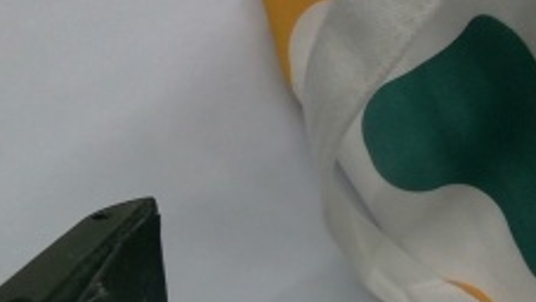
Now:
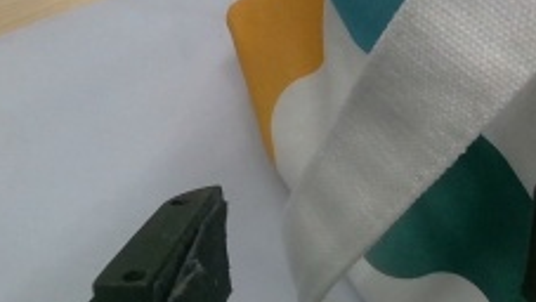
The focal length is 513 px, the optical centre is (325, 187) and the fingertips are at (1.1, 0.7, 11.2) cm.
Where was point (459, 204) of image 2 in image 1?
[472, 110]
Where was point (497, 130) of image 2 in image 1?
[515, 10]
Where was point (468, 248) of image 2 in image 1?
[481, 156]
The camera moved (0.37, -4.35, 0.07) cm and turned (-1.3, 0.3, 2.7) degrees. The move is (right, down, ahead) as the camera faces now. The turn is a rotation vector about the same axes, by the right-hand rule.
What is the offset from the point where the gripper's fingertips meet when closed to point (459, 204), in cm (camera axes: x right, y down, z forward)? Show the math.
In image 1: (472, 110)
Lens distortion: small
Without the rotation = (472, 110) rotated by (1.3, -0.3, -2.7) degrees = (466, 91)
Shift in y = 91 - 204 = -113 px
Pixels from centre = 91 - 187 = -96 px
Depth = (focal length × move down - pixels from centre × move ahead) / shift = (513 × (-4.35) - (-96) × 0.07) / (-113) = (-2231.55 - (-6.72)) / (-113) = -2224.83 / (-113) = 19.7 cm
Right of the camera = (x - centre x) × depth / focal length = (459 - 325) × 19.7 / 513 = 5.1 cm
Down from the camera = (y - centre y) × depth / focal length = (204 - 187) × 19.7 / 513 = 0.7 cm
From the fingertips = (right, down, depth) - fingertips = (5.1, 0.7, 19.7) - (1.1, 0.7, 11.2) = (4.0, 0.0, 8.5) cm
Between the fingers? no
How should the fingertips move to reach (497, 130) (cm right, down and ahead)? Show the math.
In image 1: (515, 10)
Lens distortion: small
Without the rotation = (515, 10) rotated by (1.3, -0.3, -2.7) degrees = (505, -12)
Shift in y = -12 - 130 = -142 px
Pixels from centre = -12 - 187 = -199 px
Depth = (focal length × move down - pixels from centre × move ahead) / shift = (513 × (-4.35) - (-199) × 0.07) / (-142) = (-2231.55 - (-13.93)) / (-142) = -2217.62 / (-142) = 15.6 cm
Right of the camera = (x - centre x) × depth / focal length = (497 - 325) × 15.6 / 513 = 5.2 cm
Down from the camera = (y - centre y) × depth / focal length = (130 - 187) × 15.6 / 513 = -1.7 cm
From the fingertips = (right, down, depth) - fingertips = (5.2, -1.7, 15.6) - (1.1, 0.7, 11.2) = (4.1, -2.4, 4.4) cm
Between the fingers? no
